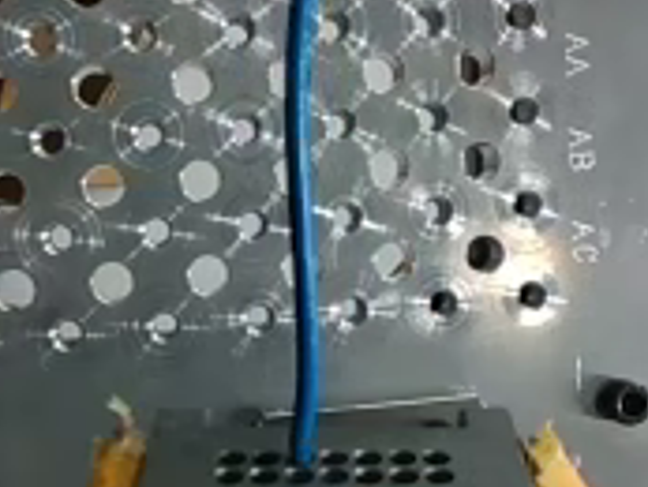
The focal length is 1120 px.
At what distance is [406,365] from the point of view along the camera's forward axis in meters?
0.243

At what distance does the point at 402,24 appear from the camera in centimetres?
24.1

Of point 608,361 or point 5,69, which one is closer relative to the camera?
point 5,69

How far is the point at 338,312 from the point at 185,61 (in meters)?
0.061

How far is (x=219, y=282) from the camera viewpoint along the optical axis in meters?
0.236

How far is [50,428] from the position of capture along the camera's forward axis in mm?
232

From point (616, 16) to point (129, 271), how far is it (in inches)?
4.63

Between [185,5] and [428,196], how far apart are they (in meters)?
0.064

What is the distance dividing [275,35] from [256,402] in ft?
0.252

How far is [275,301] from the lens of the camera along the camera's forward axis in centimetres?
23.8

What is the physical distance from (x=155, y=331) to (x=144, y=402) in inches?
0.60

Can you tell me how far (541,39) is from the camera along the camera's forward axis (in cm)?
24.5

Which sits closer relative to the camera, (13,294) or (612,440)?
(13,294)

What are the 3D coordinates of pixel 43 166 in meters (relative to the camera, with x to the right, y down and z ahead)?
(-0.057, -0.016, 0.231)

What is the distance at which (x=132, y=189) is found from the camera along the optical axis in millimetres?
233

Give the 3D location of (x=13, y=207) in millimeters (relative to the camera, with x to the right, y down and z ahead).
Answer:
(-63, -7, 230)

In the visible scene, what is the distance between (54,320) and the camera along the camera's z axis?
0.760 ft

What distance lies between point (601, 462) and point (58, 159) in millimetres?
135

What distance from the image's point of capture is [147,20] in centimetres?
23.3

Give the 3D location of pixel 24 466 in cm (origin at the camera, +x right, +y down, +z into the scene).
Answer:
(-6.2, 4.6, 23.2)
